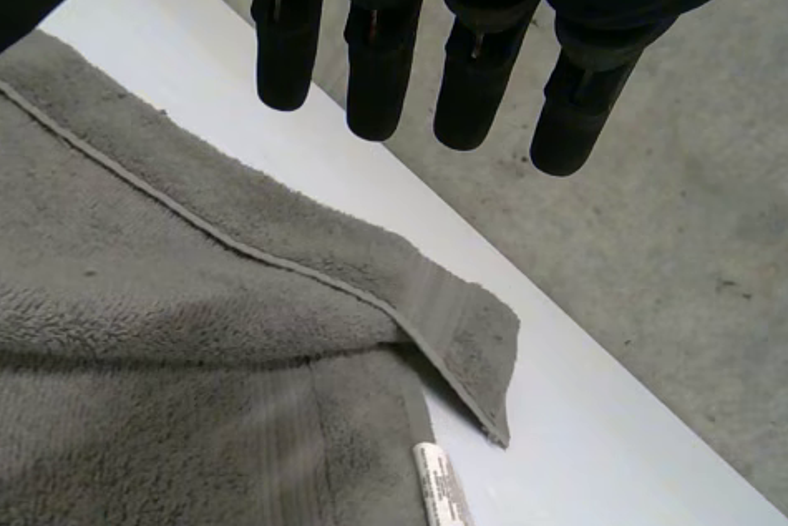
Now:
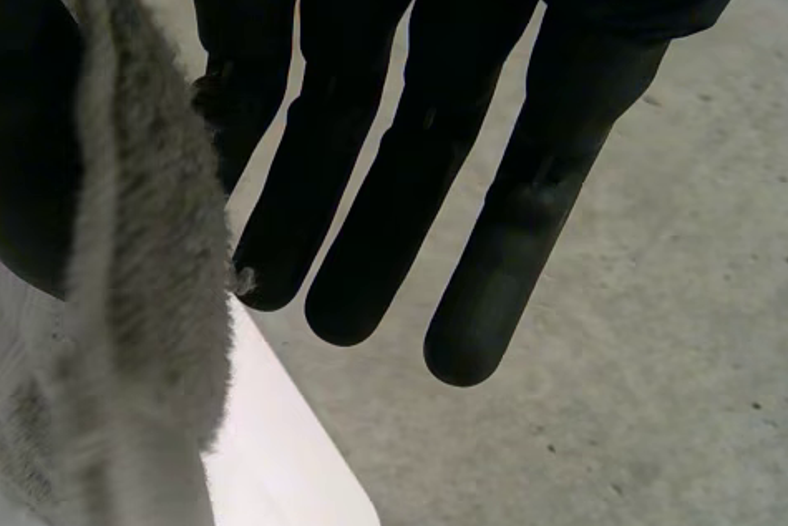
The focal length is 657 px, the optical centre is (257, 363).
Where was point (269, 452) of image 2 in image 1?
[679, 478]
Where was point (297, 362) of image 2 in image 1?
[649, 363]
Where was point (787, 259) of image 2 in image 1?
out of view
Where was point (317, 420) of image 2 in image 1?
[693, 433]
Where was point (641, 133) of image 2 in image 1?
out of view
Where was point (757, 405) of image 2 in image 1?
out of view
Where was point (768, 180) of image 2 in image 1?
out of view
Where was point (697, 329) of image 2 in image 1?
out of view
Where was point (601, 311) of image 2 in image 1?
out of view
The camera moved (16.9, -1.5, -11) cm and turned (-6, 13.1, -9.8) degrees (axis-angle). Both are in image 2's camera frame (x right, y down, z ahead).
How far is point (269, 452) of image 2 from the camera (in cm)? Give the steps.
In image 1: (679, 478)
Lens distortion: small
Without the rotation = (679, 478) rotated by (6, -13.1, 9.8) degrees = (471, 450)
Parallax in x = 471 - 269 = 202 px
Pixels from centre = 471 - 257 = 214 px
Depth = (focal length * move right - pixels from centre * move ahead) / parallax = (657 * 16.9 - 214 * (-11)) / 202 = (11103.3 - (-2354)) / 202 = 13457.3 / 202 = 66.6 cm
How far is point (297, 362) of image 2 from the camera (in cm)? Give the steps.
In image 1: (649, 363)
Lens distortion: small
Without the rotation = (649, 363) rotated by (6, -13.1, 9.8) degrees = (468, 346)
Parallax in x = 468 - 297 = 171 px
Pixels from centre = 468 - 257 = 211 px
Depth = (focal length * move right - pixels from centre * move ahead) / parallax = (657 * 16.9 - 211 * (-11)) / 171 = (11103.3 - (-2321)) / 171 = 13424.3 / 171 = 78.5 cm
